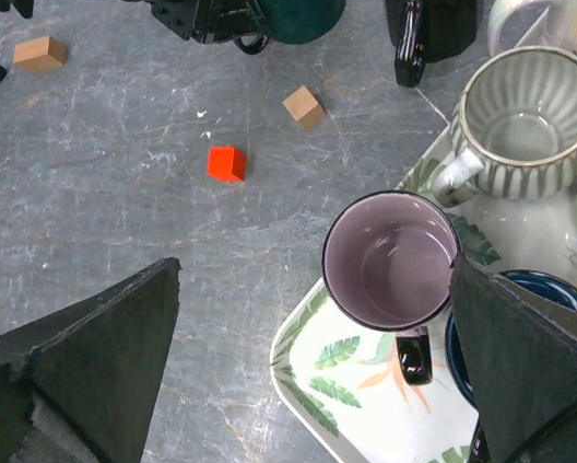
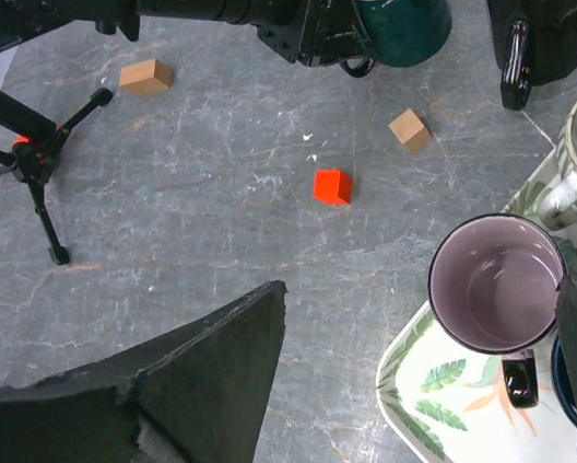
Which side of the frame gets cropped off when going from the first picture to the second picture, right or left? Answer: right
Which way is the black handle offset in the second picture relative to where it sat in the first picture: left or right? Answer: right
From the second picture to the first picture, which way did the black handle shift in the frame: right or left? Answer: left
